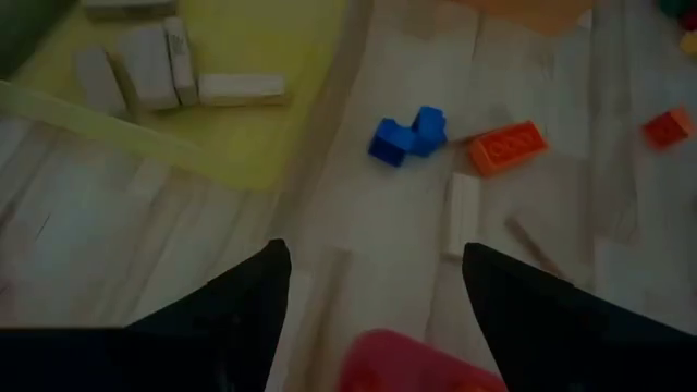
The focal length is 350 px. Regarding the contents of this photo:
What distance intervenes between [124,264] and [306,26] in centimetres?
27.3

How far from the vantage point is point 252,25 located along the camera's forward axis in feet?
1.141

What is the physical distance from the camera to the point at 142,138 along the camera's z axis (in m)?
0.240

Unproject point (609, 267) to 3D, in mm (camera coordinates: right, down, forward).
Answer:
(229, 61, 309)

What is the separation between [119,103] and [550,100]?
407 mm

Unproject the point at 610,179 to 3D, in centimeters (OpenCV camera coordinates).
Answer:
(25.5, -1.9, 34.3)

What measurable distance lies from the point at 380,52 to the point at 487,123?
0.129 meters

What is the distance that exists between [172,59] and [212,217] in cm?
13.7

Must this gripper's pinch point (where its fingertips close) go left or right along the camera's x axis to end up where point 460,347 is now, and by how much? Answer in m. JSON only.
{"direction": "right", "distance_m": 0.073}

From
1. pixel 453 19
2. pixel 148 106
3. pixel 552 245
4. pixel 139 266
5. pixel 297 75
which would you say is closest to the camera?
pixel 139 266

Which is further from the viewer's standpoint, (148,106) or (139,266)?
(148,106)

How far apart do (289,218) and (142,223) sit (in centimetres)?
11.0

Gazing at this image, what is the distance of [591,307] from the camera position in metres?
0.066

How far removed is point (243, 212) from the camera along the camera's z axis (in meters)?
0.279

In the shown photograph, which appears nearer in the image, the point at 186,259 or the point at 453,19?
the point at 186,259

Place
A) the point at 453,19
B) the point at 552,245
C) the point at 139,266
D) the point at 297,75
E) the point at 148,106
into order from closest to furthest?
the point at 139,266, the point at 148,106, the point at 552,245, the point at 297,75, the point at 453,19

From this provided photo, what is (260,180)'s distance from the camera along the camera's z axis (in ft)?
0.955

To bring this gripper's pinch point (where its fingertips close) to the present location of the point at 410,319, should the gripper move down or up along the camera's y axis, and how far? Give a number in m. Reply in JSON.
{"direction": "down", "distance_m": 0.073}

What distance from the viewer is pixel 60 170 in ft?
0.889

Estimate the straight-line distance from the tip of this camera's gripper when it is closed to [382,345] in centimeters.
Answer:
10.6

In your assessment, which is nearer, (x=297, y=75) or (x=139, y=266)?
(x=139, y=266)

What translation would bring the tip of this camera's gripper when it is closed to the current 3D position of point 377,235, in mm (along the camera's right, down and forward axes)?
(11, 11, 179)

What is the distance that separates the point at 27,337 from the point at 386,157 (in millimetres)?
284

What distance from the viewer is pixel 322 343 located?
0.831 ft

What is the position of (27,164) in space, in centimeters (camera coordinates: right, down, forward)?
(-24.9, -2.6, 26.9)

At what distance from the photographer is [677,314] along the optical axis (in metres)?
0.302

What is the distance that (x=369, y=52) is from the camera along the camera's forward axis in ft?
1.172
